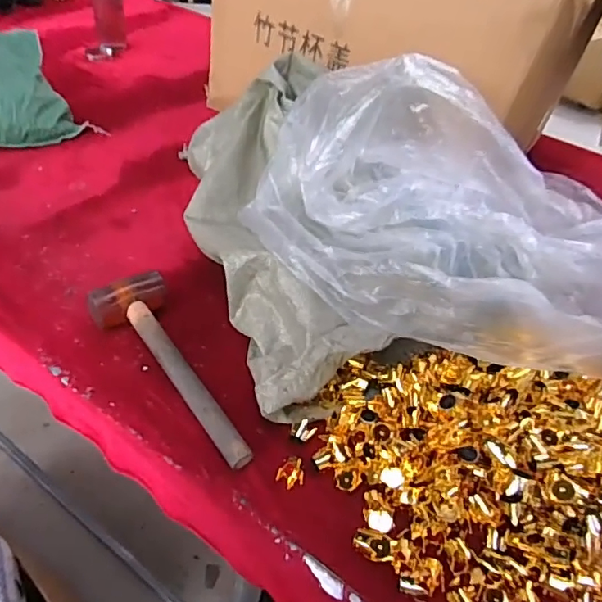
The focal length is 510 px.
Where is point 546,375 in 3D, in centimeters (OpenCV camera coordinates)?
(30.5, 9.8, 66.8)

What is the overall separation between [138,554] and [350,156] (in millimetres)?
1005

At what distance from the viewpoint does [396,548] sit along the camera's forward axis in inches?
19.34

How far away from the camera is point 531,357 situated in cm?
65.0

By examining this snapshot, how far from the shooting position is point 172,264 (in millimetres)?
809

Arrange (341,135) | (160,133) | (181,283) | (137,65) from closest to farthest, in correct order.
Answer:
1. (341,135)
2. (181,283)
3. (160,133)
4. (137,65)

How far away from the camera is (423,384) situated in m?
0.637

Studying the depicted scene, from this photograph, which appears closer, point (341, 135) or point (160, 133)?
point (341, 135)

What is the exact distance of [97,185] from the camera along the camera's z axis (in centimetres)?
95.9

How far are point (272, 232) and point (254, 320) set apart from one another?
0.120 meters

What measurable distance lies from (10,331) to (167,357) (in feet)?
0.737

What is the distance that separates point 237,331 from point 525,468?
38.5 cm

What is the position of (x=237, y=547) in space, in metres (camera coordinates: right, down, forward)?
(-0.069, 0.266, 0.515)

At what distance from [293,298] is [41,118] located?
724 millimetres

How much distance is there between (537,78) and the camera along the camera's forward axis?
35.27 inches

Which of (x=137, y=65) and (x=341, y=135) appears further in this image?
(x=137, y=65)

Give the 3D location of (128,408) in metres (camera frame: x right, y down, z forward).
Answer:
(-0.208, 0.130, 0.582)

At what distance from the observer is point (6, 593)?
651mm

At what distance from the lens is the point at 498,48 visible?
88.3cm

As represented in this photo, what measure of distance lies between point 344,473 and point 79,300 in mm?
445

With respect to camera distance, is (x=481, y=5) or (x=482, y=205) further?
(x=481, y=5)

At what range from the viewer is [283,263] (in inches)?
24.59

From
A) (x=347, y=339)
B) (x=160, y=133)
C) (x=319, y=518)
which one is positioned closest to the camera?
(x=319, y=518)
